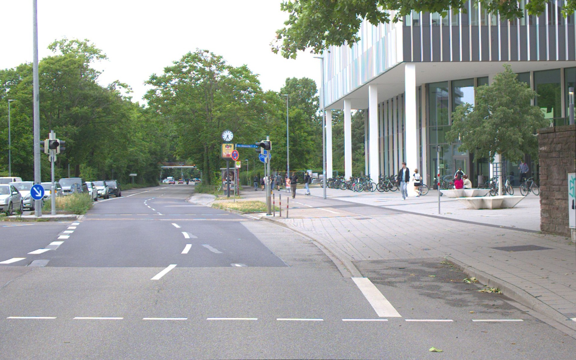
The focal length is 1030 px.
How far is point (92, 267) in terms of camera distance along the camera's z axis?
57.2ft

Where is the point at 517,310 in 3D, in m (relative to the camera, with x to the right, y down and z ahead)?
(2.72, 1.56, 12.08)

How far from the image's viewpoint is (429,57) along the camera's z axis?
62.1m

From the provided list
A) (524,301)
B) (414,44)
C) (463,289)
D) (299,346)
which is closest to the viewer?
(299,346)

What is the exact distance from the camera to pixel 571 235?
21.7 meters

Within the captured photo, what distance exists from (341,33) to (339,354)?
1019cm

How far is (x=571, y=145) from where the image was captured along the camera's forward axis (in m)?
21.6

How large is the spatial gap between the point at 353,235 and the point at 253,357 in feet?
58.4

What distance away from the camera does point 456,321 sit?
11.0 metres

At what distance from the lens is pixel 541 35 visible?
6272 centimetres

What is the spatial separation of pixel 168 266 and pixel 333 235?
31.9ft

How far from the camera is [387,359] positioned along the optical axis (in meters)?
8.50

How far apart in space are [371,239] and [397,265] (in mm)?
6817

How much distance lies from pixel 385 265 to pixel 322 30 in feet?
13.9

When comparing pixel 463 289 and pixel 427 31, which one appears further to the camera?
pixel 427 31

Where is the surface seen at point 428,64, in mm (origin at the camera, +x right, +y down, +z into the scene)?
(8916, -6971, 64168)

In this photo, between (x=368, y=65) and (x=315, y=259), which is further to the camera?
(x=368, y=65)

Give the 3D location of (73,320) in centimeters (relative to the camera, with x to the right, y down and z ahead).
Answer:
(-223, 150, 1078)

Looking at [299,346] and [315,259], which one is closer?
[299,346]

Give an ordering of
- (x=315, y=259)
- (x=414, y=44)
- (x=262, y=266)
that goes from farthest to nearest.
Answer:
1. (x=414, y=44)
2. (x=315, y=259)
3. (x=262, y=266)

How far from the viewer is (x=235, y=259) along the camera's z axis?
19351mm

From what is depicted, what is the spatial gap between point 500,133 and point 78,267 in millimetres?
31081

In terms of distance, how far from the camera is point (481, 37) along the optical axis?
62539 mm
